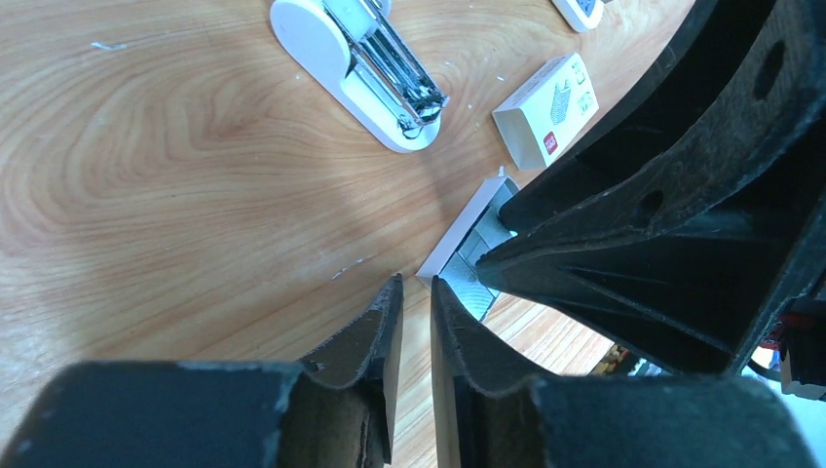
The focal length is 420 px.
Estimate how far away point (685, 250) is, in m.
0.097
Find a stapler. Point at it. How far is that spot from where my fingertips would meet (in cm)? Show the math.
Where the fingertips would meet: pixel (416, 287), depth ≈ 14.9 cm
Stapler: pixel (336, 34), depth ≈ 11.4 cm
Forward = object depth - fingertip depth = 11.4 - 14.9 = -3.5 cm
Right of the fingertips ≈ -2.2 cm
Down from the fingertips ≈ -7.3 cm
Straight-line distance = √(forward² + right² + down²) = √((-3.5)² + (-2.2)² + (-7.3)²) = 8.4 cm
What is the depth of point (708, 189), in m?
0.065
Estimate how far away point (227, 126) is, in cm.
12.0
